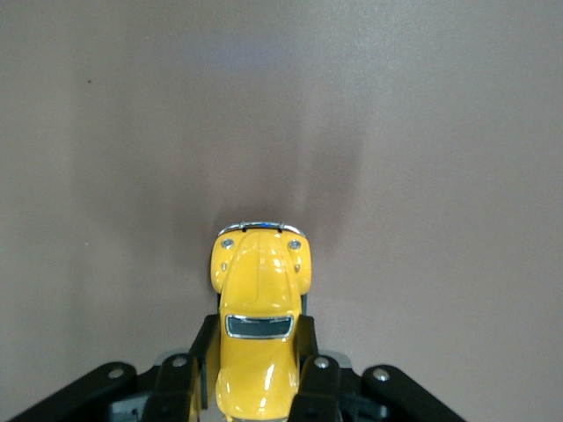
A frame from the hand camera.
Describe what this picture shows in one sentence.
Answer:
A shiny yellow toy car sits between the two black jaws of a gripper, above a plain grey surface.
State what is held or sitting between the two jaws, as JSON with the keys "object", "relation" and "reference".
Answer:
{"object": "yellow toy car", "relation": "between", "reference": "black gripper jaws"}
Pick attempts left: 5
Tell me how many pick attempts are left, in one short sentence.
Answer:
There are 5 pick attempts left.
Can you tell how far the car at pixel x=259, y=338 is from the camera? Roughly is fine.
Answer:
The car at pixel x=259, y=338 sits about 14 centimetres away.
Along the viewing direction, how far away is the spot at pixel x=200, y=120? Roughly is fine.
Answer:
The spot at pixel x=200, y=120 sits about 16 centimetres away.
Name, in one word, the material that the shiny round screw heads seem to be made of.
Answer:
Metal
